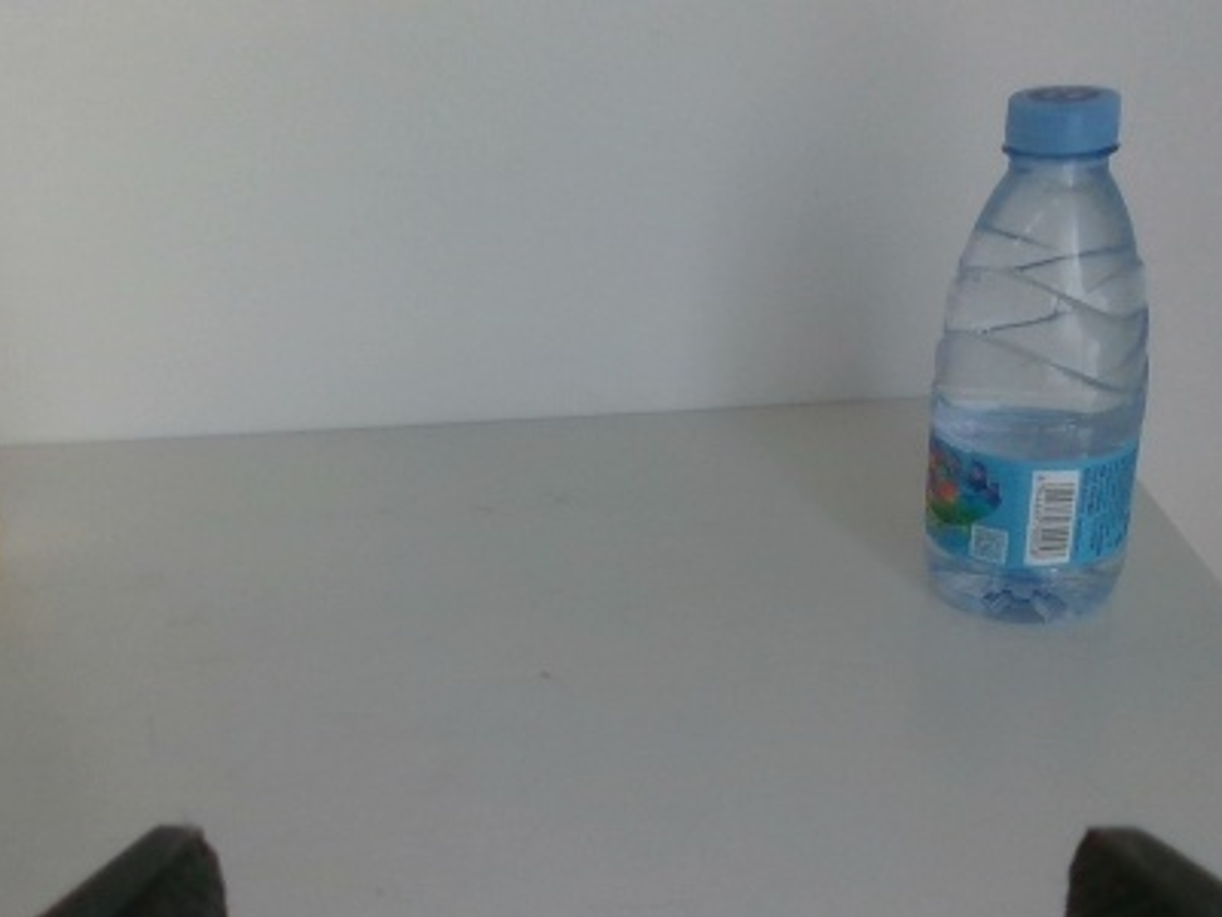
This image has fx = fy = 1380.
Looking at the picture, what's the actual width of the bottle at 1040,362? 6.2 centimeters
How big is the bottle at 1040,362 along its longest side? 16.4 centimeters
